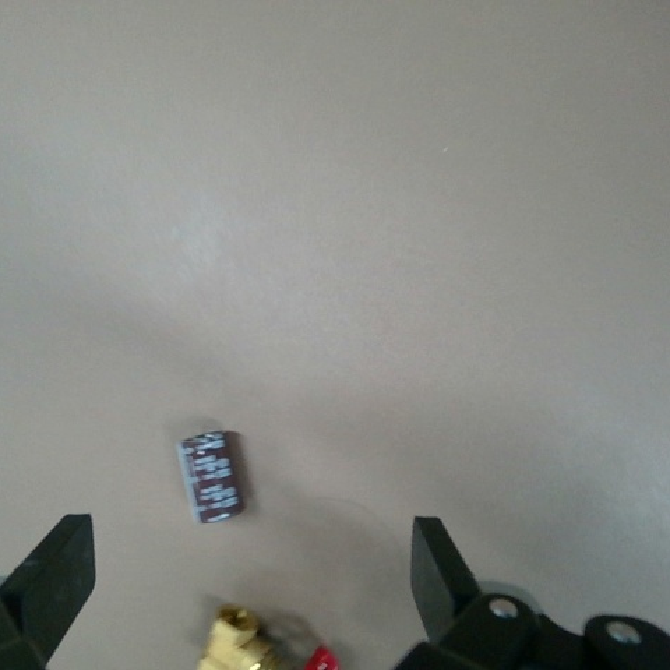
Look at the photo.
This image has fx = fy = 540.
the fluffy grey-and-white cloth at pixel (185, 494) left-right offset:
not in this picture
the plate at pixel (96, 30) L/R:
no plate in this image
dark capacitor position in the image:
(208, 476)
